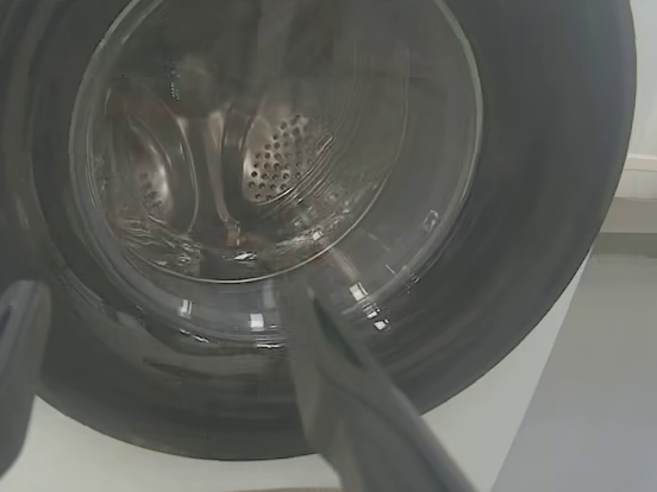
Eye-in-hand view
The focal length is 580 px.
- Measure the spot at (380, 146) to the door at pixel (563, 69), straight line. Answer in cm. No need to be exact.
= 13
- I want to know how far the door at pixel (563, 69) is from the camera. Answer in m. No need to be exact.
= 0.43
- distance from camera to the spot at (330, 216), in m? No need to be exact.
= 0.51
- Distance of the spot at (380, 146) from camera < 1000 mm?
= Yes.
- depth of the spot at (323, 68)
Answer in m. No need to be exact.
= 0.43
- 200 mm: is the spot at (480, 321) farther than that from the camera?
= Yes.
